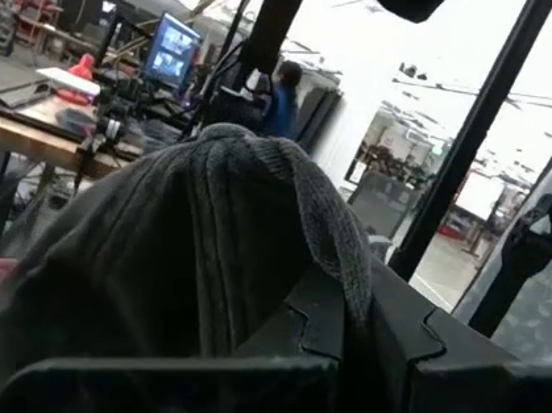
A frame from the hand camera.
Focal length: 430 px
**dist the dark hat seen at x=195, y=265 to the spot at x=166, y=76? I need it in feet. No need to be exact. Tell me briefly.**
Going straight from the dark hat seen at x=195, y=265 to the spot at x=166, y=76 covers 10 ft.

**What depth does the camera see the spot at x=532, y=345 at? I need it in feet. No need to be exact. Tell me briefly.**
The spot at x=532, y=345 is at a depth of 7 ft.

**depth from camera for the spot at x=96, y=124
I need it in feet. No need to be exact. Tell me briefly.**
Seen from the camera, the spot at x=96, y=124 lies at a depth of 6 ft.

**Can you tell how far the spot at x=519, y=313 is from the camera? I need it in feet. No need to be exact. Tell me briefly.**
The camera sees the spot at x=519, y=313 at a depth of 7 ft.

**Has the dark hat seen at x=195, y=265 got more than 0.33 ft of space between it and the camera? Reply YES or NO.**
YES

